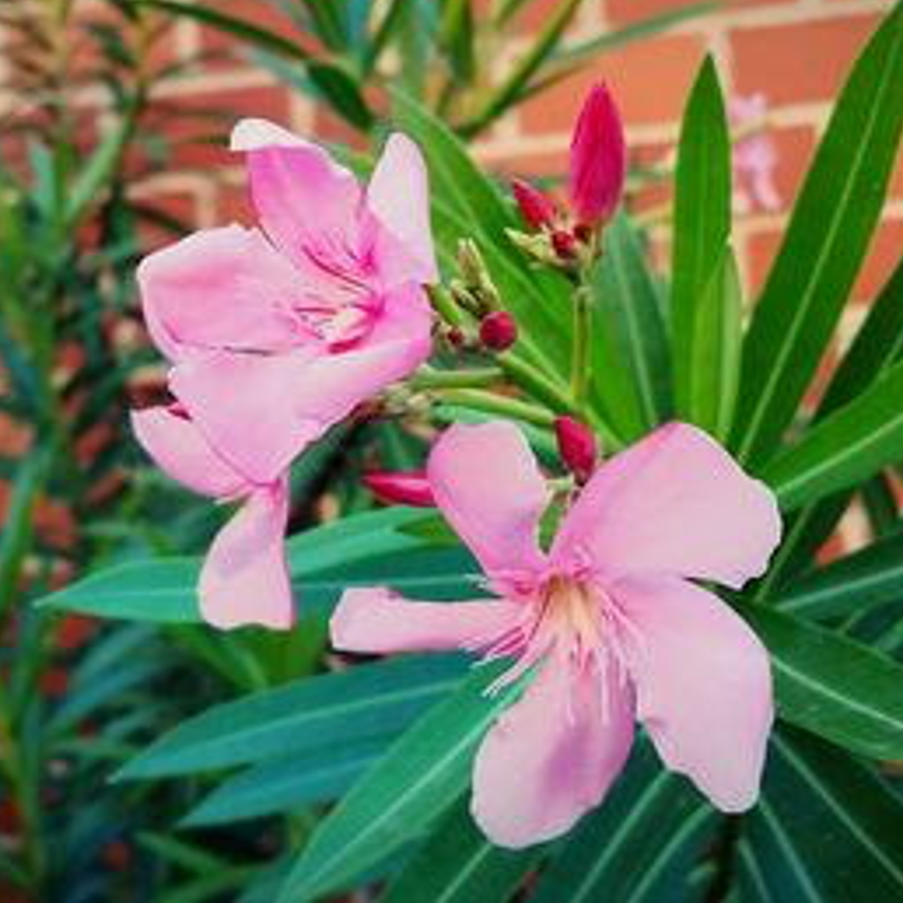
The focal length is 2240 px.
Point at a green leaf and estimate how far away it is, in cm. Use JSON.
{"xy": [827, 232], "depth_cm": 40.2}
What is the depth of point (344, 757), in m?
0.465
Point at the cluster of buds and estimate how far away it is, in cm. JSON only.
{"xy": [586, 190], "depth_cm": 35.2}
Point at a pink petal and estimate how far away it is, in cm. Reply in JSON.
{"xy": [673, 512], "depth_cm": 30.8}
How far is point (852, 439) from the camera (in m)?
0.381
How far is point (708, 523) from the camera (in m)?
0.307
